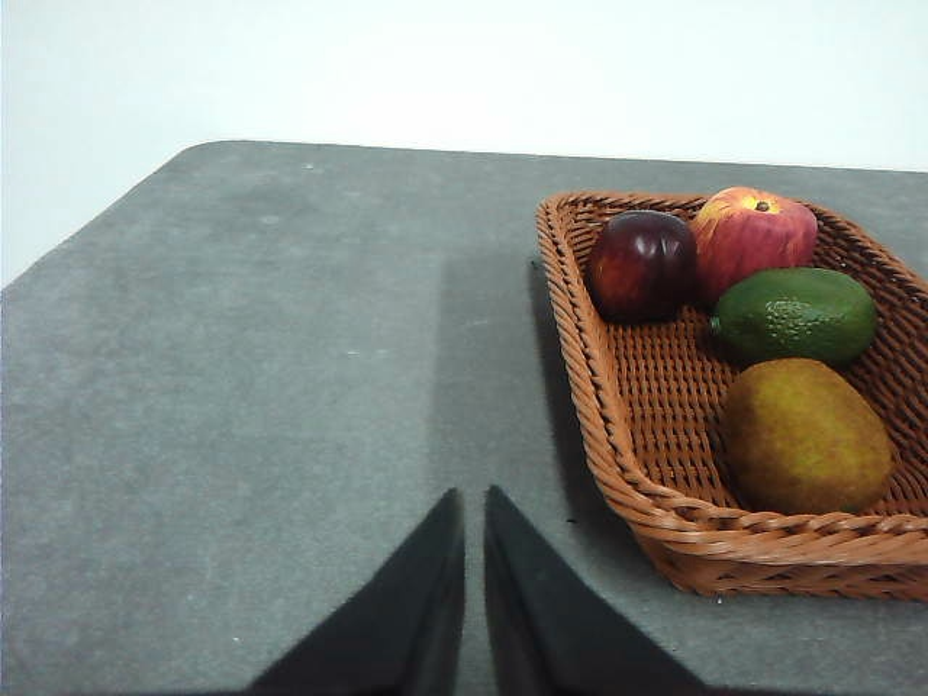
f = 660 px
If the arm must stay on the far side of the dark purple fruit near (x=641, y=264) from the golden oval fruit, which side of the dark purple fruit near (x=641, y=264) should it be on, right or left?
left

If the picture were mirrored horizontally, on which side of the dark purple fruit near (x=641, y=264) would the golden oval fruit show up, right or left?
left

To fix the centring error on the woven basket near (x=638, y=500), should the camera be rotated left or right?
right

